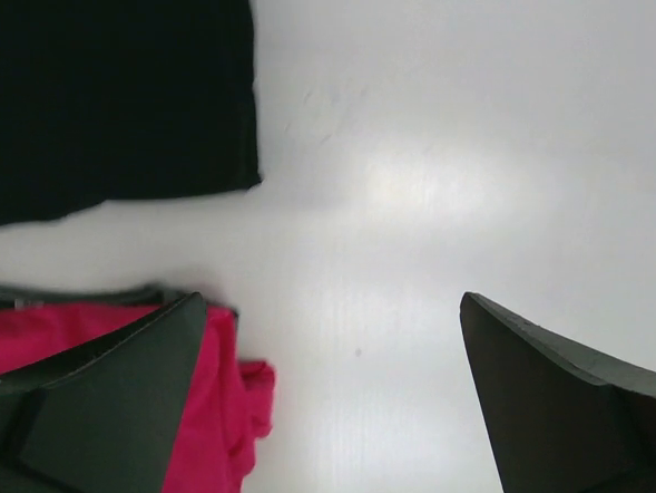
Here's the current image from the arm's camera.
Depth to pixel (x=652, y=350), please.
38.9 cm
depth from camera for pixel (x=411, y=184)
32.6 cm
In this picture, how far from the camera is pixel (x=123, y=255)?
32.6 cm
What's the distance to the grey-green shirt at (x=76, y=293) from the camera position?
33.0 cm
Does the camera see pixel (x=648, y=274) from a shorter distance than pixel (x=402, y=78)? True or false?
false
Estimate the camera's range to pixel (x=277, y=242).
33.2 cm
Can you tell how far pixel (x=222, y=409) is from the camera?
32.2 cm
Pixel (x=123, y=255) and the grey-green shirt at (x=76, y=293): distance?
4.8 cm
